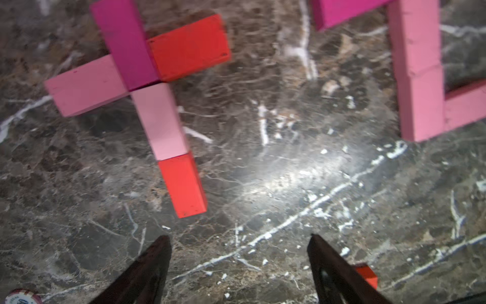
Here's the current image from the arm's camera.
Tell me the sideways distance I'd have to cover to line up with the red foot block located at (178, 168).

It comes to 5.7 centimetres left.

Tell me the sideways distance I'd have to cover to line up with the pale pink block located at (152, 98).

It comes to 7.4 centimetres left.

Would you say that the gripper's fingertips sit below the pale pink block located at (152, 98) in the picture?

Yes.

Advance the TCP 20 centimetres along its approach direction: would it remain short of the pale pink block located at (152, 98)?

No.

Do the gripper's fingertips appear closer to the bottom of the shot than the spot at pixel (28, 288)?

No.

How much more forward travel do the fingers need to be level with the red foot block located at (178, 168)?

Close to 7.3 centimetres.

